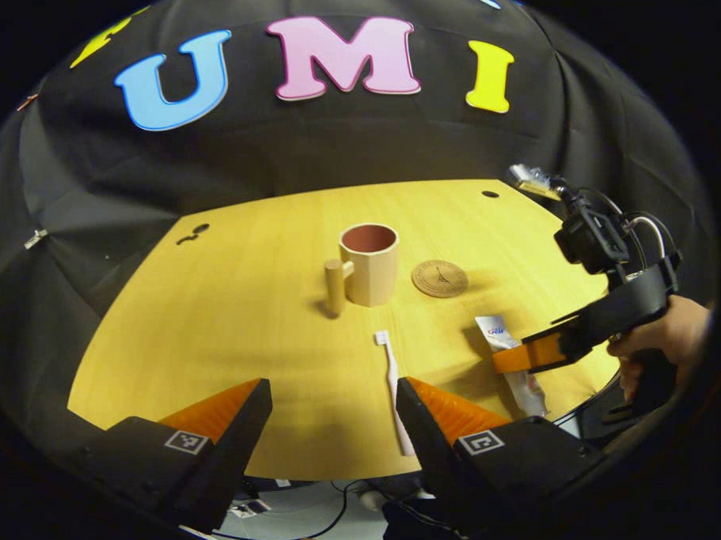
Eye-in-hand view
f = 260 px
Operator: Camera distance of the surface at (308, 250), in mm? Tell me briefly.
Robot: In this image, the depth of the surface at (308, 250) is roughly 473 mm.
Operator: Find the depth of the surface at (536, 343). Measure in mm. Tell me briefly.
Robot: Looking through the camera, the surface at (536, 343) is about 183 mm away.
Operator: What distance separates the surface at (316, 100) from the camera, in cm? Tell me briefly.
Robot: The range from the camera to the surface at (316, 100) is 46.5 cm.
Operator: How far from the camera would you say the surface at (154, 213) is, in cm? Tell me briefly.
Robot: In camera coordinates, the surface at (154, 213) has a depth of 57.0 cm.
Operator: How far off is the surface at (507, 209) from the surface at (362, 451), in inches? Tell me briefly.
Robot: The estimated distance from the surface at (507, 209) to the surface at (362, 451) is 27.0 in.
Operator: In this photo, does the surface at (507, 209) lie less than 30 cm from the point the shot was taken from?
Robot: No
